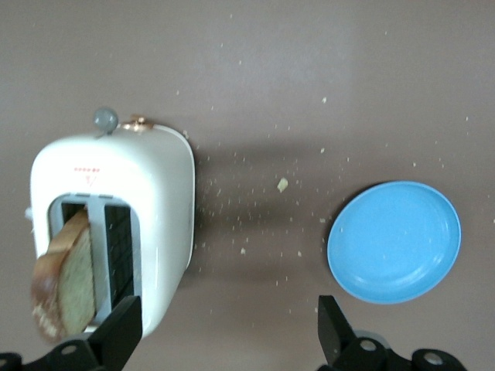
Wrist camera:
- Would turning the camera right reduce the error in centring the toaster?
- no
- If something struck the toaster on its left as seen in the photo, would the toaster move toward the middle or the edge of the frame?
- the middle
